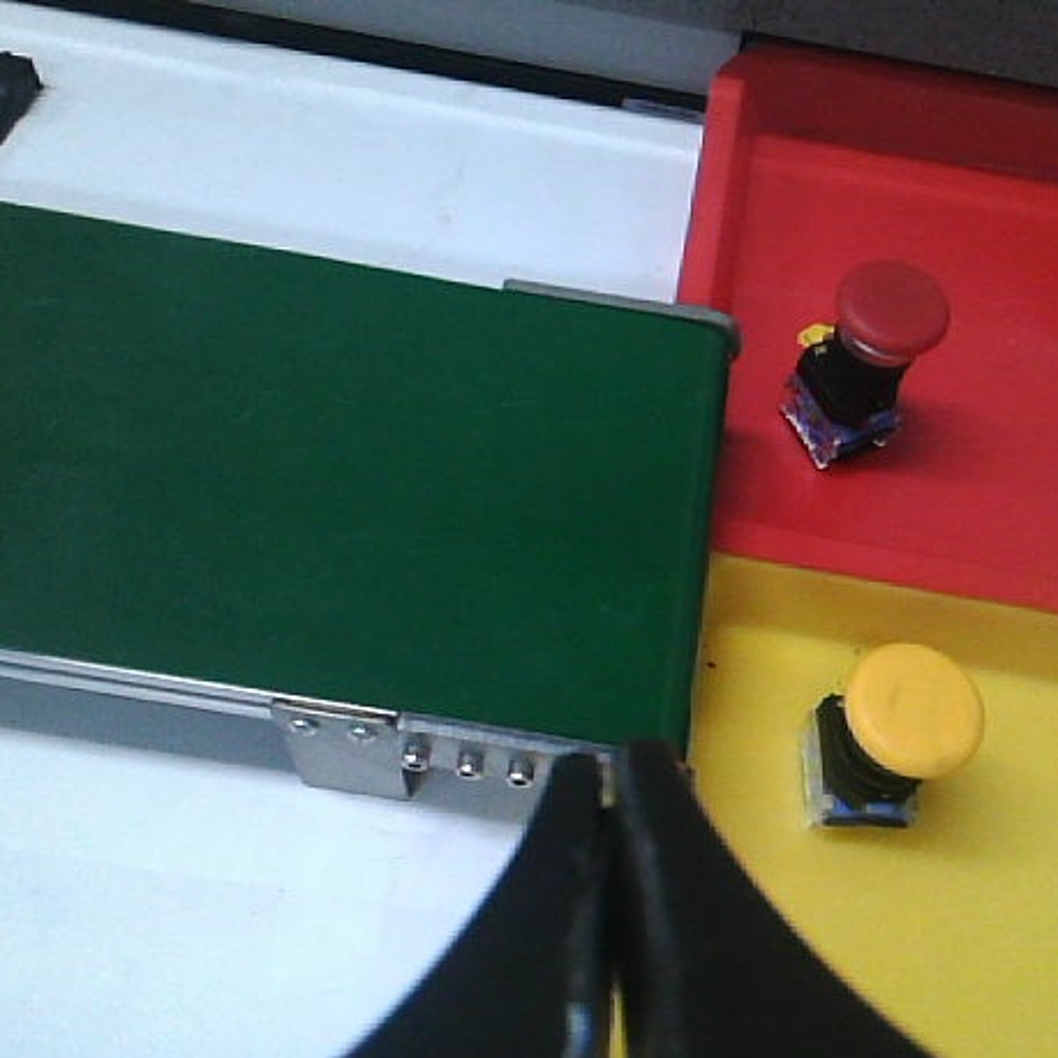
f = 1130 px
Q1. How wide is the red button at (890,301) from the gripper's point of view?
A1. 3.6 cm

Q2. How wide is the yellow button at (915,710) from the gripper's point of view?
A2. 3.7 cm

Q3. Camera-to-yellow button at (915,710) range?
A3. 31.0 cm

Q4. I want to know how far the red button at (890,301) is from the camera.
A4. 37.2 cm

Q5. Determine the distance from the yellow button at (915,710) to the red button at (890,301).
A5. 13.9 cm

